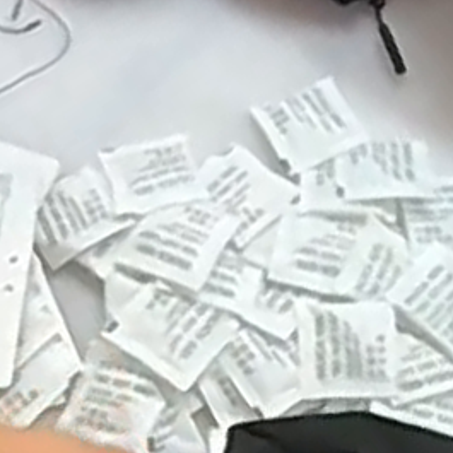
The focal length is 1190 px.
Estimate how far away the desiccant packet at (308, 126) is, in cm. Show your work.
Edges: (270, 145), (349, 104)
True size ~ 4.0 cm
Size in the image = sqrt((349 - 270)**2 + (145 - 104)**2) = 89 px
Depth = focal length * true size / size in the image = 1190 * 4.0 / 89 = 53.5 cm
